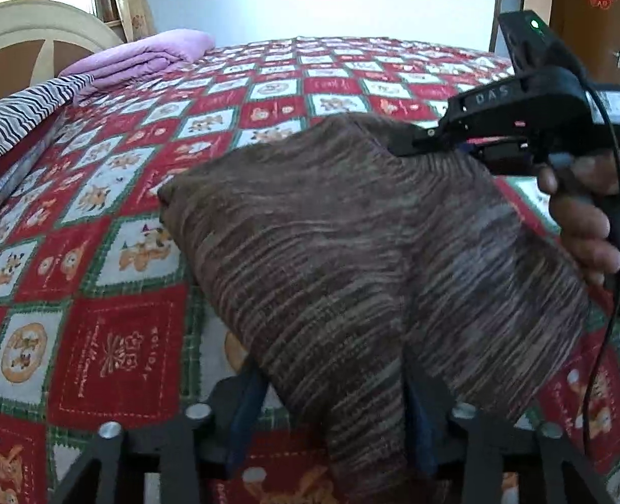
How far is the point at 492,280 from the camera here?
14.2 cm

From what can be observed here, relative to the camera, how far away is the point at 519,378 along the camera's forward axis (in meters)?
0.117

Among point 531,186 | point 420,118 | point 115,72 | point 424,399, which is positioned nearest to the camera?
point 424,399

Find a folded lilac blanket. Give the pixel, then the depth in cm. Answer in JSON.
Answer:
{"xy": [146, 55], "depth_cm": 73.5}

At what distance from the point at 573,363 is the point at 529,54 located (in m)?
0.194

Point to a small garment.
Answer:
(363,258)

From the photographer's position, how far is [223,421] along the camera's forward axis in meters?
0.071

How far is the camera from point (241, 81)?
54.4 cm

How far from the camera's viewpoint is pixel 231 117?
0.404 metres

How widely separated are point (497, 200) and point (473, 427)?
0.153 metres

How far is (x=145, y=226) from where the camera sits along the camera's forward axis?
0.232 metres

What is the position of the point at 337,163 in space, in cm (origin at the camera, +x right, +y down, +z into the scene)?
(1.8, -5.8, 19.9)

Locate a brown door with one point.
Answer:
[596,9]

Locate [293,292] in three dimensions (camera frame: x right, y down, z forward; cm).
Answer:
(-0.6, 1.5, 11.4)

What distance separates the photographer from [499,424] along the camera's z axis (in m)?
0.062

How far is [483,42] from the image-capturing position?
1.754 meters

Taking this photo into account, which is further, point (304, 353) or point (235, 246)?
point (235, 246)

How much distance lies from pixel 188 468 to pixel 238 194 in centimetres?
12.6

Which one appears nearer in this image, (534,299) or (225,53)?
(534,299)

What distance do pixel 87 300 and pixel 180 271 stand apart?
0.255 ft
